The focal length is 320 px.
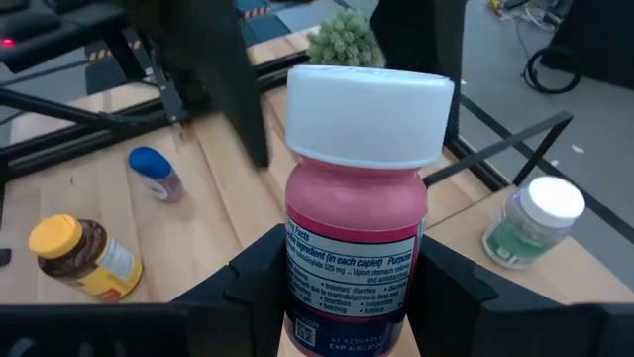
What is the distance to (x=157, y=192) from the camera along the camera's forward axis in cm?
50.2

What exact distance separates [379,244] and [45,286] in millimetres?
562

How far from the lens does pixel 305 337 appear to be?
3.23 inches

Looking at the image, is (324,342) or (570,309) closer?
(570,309)

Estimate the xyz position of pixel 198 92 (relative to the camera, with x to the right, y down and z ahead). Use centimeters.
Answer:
(-22.4, -16.9, 62.2)

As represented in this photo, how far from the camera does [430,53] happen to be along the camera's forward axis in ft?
0.35

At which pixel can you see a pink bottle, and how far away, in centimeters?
(354, 247), 7.1 centimeters

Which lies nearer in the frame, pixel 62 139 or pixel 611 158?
pixel 62 139

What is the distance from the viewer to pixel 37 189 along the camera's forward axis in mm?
553

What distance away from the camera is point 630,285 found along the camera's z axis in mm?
1202

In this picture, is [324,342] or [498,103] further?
[498,103]

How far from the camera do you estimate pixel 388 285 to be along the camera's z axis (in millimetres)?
75

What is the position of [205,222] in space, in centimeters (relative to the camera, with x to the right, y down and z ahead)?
(-16.9, 6.6, 49.9)

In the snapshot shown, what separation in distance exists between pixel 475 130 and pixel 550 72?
0.70 m

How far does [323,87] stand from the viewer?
0.211ft

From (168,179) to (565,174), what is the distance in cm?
174.8

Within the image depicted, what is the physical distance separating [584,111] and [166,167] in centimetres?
215.7

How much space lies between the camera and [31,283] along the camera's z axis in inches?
17.83
